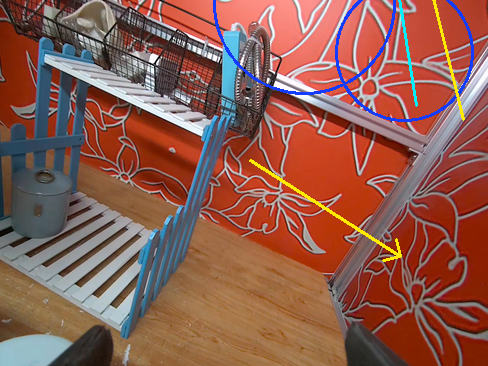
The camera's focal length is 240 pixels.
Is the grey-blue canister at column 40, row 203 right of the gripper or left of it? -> left
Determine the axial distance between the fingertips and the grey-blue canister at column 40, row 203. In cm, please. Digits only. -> 27.2
